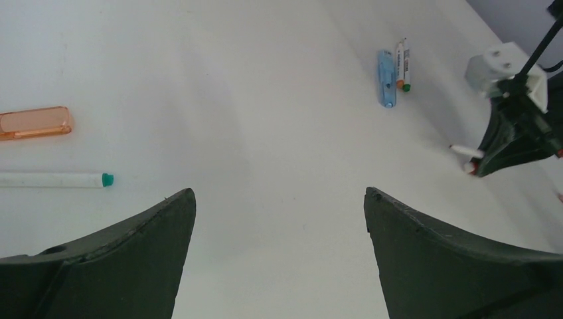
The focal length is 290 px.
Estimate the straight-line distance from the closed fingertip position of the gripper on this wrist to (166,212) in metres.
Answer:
0.058

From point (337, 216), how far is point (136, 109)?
241 millimetres

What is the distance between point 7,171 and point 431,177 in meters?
0.446

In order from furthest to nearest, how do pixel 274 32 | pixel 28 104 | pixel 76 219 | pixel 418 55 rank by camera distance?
pixel 418 55 → pixel 274 32 → pixel 28 104 → pixel 76 219

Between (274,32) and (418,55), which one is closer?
(274,32)

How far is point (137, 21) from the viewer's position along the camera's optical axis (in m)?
0.354

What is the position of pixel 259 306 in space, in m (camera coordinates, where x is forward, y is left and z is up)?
(0.244, 0.020, -0.126)

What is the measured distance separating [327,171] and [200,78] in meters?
0.186

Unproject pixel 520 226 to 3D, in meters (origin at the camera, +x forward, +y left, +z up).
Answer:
(0.375, -0.316, -0.088)

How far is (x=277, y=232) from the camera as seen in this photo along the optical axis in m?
0.279

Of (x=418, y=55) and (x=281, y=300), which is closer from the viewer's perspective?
(x=281, y=300)

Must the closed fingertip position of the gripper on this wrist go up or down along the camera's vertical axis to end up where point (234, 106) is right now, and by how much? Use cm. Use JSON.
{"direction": "up", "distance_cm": 8.2}

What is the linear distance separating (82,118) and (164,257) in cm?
23.8

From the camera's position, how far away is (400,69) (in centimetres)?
44.7

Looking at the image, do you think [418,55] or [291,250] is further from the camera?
[418,55]

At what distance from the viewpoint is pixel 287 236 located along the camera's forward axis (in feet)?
0.918

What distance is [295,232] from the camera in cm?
28.3

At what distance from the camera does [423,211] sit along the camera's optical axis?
34.1cm

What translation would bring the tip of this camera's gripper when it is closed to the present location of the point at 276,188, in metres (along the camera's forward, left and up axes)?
(0.151, 0.005, -0.012)

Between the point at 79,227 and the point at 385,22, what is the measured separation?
1.802 feet

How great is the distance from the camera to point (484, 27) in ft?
2.054

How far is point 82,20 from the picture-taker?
1.088 ft

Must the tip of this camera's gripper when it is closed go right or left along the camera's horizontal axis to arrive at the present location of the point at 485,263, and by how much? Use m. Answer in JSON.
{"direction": "right", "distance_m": 0.045}

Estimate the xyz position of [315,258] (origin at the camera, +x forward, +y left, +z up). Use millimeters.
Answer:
(277, -32, -96)

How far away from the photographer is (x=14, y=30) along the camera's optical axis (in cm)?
30.1

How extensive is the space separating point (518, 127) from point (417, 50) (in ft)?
0.838

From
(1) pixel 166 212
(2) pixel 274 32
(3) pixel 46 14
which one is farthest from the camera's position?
(2) pixel 274 32
